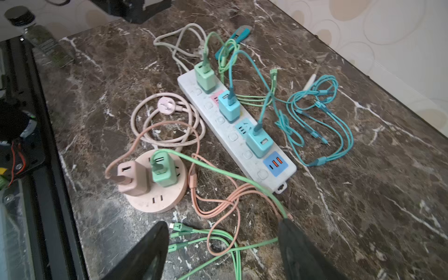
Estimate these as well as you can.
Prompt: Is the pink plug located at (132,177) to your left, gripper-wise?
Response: Yes.

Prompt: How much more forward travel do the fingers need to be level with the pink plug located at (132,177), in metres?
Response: 0.112 m or so.

